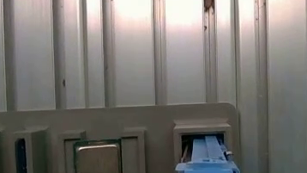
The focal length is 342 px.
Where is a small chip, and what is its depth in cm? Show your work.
Location: (98, 165)
Endpoints: (74, 167), (122, 165)
Apparent size = √((122 − 74)² + (167 − 165)²) = 48 px
True size ≈ 3.5 cm
Depth = focal length × true size / apparent size = 342 × 3.5 / 48 = 24.9 cm
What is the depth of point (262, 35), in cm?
26.7
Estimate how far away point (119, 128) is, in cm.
26.0
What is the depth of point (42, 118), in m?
0.262
